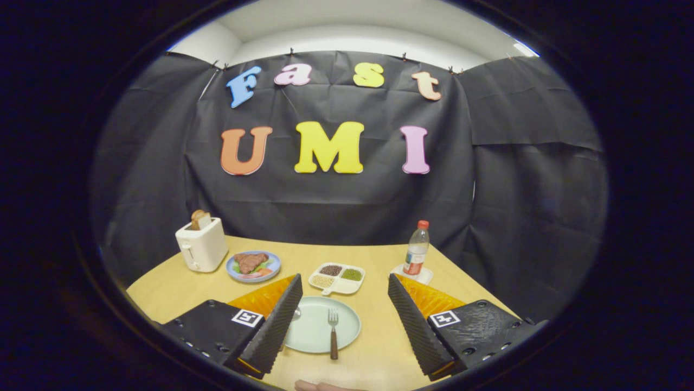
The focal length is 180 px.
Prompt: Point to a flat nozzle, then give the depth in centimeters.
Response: not in view

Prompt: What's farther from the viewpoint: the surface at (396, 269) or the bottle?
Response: the surface at (396, 269)

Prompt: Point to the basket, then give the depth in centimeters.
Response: not in this picture

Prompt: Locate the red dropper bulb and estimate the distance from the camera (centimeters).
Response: no red dropper bulb visible

